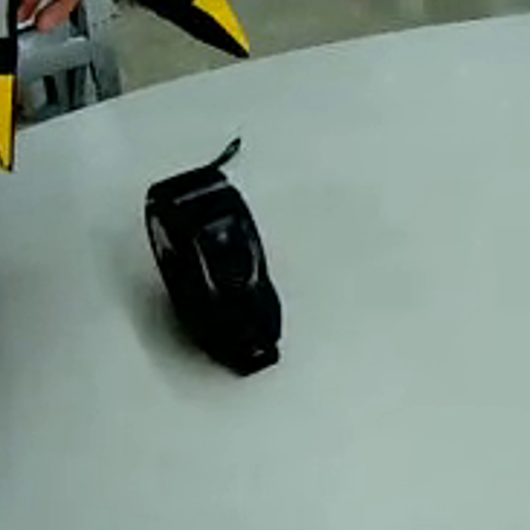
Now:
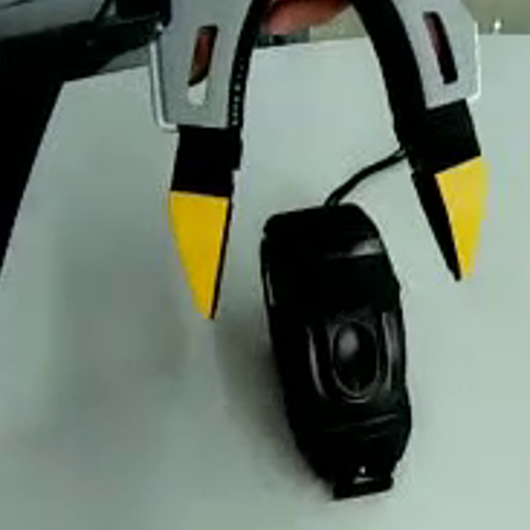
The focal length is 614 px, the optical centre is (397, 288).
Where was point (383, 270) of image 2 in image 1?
[235, 196]
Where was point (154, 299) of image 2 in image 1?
[65, 294]
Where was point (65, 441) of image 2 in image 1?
[25, 405]
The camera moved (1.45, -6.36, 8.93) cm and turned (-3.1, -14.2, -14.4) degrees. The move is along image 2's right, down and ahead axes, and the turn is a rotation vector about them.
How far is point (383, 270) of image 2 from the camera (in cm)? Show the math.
Same point in image 1: (235, 196)
Lens distortion: small
Corrected for the turn = (235, 196) rotated by (3.1, 14.2, 14.4) degrees = (420, 147)
Disparity in y = 147 - 270 = -123 px
Pixels from centre = 147 - 288 = -141 px
Depth = (focal length * move down - pixels from centre * move ahead) / disparity = (614 * (-6.36) - (-141) * 8.93) / (-123) = (-3905.04 - (-1259.13)) / (-123) = -2645.91 / (-123) = 21.5 cm
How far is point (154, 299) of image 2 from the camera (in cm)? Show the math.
Same point in image 1: (65, 294)
Lens distortion: too large to triangulate
Estimated depth ~ 30.4 cm
